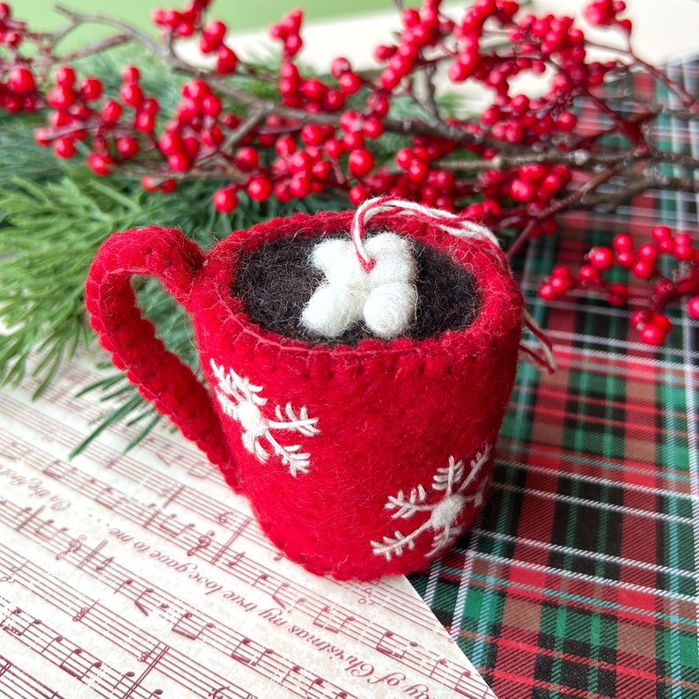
From the lens, the brown felt hot chocolate is about 212 mm away.
A string stretched from the brown felt hot chocolate @ 297,281 to the white embroidered snowflake @ 437,509 would measure 52 mm.
The distance separating the red felt mug ornament @ 332,399 and the white hanging string @ 457,231 is roughly 48 mm.
The white embroidered snowflake @ 437,509 lies at roughly 220 mm from the camera.
From where the picture was taken, the spot at 540,519 is about 246 mm away.
A straight line from the spot at 401,382 to the spot at 471,427 would be 21 mm long.
The red felt mug ornament appears at a camera distance of 196 mm.
